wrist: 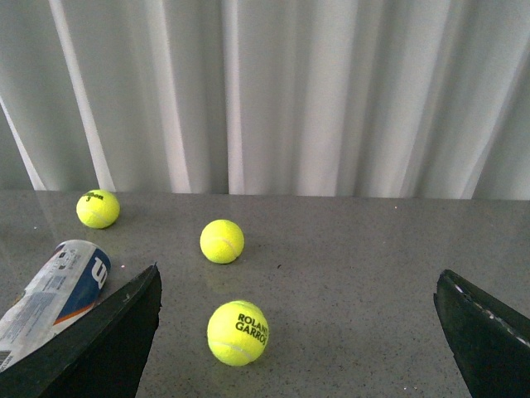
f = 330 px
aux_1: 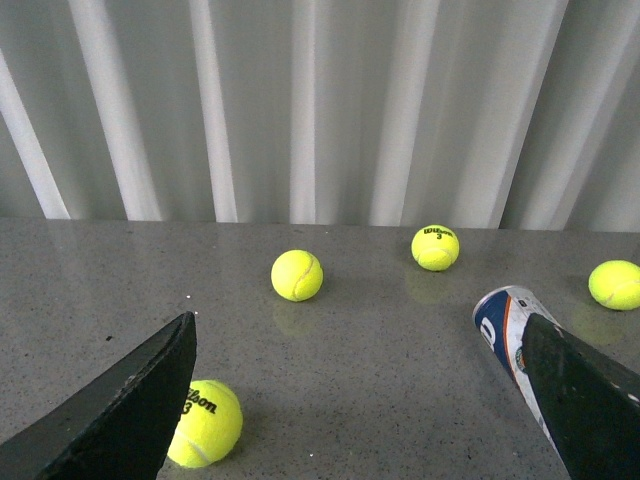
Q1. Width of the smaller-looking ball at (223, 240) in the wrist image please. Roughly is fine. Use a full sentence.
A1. A gripper closing on the smaller-looking ball at (223, 240) in the wrist image needs an opening of about 7cm.

